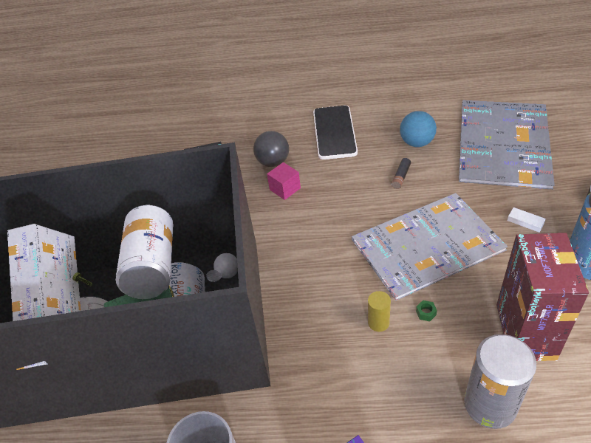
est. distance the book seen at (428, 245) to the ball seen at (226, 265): 0.320 m
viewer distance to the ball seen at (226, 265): 0.910 m
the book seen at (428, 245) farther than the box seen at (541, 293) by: 0.253 m
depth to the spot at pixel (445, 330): 0.842 m
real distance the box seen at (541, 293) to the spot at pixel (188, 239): 0.528 m
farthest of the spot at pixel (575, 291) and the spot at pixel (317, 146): the spot at pixel (317, 146)
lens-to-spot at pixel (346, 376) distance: 0.807 m
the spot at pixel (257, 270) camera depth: 0.903 m
